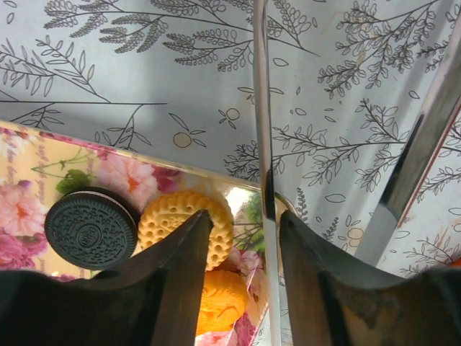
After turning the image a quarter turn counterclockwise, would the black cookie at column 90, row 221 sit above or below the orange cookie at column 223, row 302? Below
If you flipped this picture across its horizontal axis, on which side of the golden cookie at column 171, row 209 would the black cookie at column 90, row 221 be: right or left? Left
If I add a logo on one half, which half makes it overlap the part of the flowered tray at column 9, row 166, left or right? Left
